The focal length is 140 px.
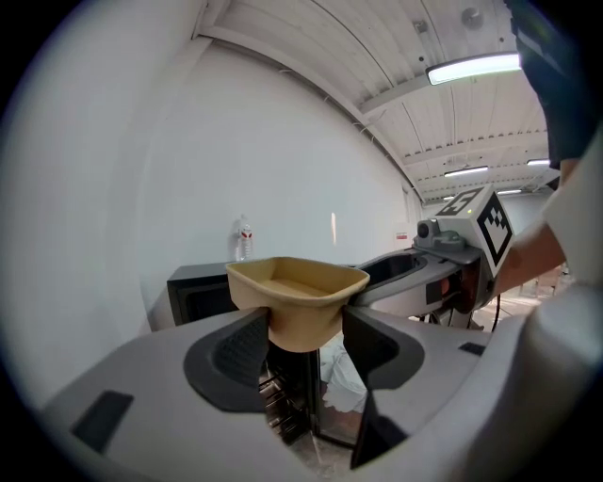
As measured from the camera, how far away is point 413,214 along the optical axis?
4.08m

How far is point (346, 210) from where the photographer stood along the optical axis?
4.296 ft

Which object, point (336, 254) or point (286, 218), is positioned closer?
point (286, 218)

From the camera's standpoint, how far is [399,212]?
265.2cm

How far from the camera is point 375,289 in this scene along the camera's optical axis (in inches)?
4.02

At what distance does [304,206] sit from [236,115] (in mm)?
740

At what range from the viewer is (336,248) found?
1186mm

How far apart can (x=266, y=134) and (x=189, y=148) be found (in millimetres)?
480

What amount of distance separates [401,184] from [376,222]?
238.6 centimetres

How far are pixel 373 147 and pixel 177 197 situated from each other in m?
2.69

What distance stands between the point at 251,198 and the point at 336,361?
35.40 inches

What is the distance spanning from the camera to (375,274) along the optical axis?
0.17 m

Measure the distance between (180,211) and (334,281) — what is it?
0.68 metres

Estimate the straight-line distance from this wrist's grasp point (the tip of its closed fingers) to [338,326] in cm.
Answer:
2.6

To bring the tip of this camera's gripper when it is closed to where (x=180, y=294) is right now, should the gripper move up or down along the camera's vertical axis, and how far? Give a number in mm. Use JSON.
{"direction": "down", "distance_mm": 67}

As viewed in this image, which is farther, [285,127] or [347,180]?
[347,180]

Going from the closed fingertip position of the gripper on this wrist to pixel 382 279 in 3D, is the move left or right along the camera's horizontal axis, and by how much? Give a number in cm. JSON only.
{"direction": "right", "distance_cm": 9.6}

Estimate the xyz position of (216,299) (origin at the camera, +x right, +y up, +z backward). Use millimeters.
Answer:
(-293, -203, -409)

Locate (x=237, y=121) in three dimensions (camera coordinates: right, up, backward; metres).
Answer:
(-0.392, 0.698, -0.656)

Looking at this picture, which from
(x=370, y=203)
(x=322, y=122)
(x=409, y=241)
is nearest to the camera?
(x=322, y=122)

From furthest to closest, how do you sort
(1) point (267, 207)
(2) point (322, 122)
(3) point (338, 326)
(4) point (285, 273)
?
1. (2) point (322, 122)
2. (1) point (267, 207)
3. (4) point (285, 273)
4. (3) point (338, 326)

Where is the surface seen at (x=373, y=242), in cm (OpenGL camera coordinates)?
(87.0, -4.0, -167.7)

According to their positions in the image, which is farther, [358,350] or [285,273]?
[285,273]

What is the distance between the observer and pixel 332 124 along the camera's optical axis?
1.28 meters

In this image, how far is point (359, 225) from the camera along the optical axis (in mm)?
1461

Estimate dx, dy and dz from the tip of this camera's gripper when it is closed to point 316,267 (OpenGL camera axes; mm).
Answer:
(5, 22, -45)

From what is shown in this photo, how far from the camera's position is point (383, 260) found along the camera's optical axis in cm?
17.5
